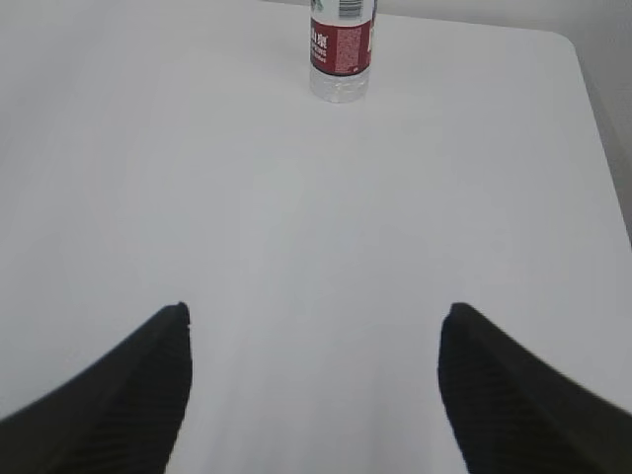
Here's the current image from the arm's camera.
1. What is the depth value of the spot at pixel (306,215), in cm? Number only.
42.1
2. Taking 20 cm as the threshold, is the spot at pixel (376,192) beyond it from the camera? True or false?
True
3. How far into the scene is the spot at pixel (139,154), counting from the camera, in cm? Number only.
46.0
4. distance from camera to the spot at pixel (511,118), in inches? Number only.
19.9
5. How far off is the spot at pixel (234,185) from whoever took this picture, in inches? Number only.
17.4
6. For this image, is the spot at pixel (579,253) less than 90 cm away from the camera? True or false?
True
